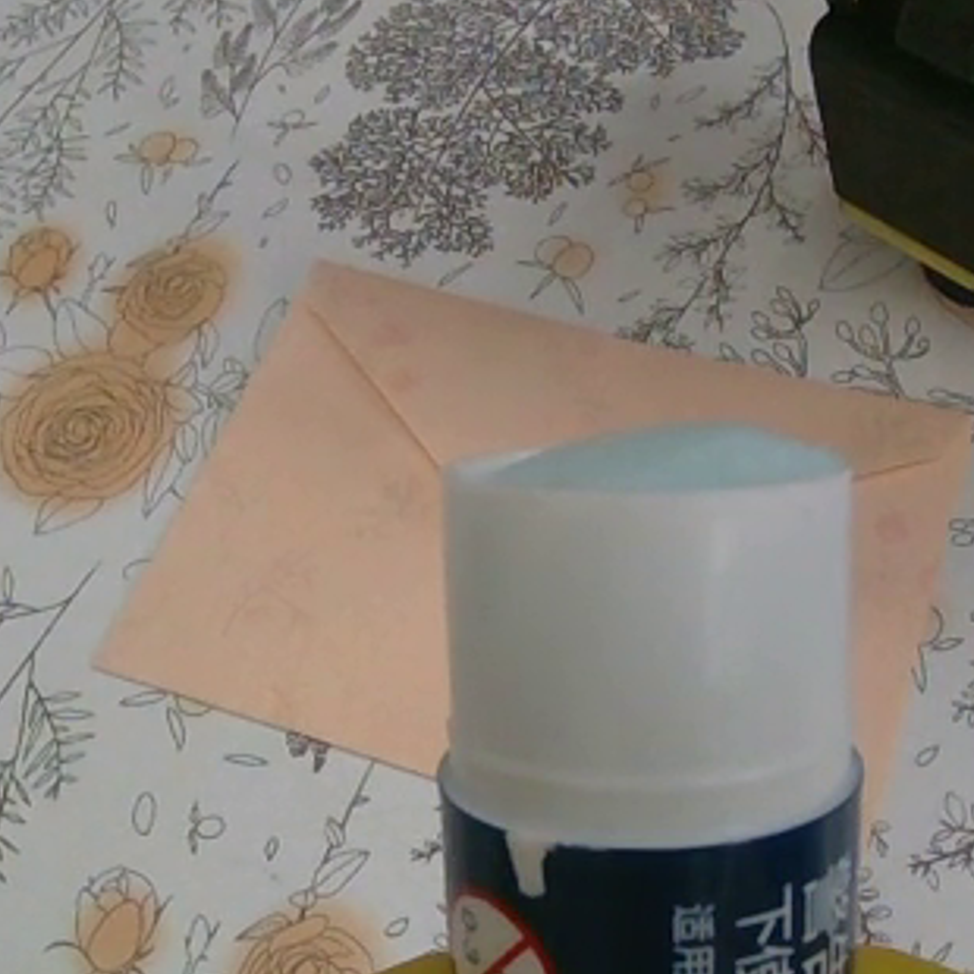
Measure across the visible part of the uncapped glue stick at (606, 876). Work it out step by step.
Real size ≈ 2.3 cm
Endpoints: (447, 876), (856, 876)
Size in the image = 856 - 447 = 409 px
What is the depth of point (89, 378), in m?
0.290
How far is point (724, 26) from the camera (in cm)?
33.4
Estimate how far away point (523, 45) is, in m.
0.335
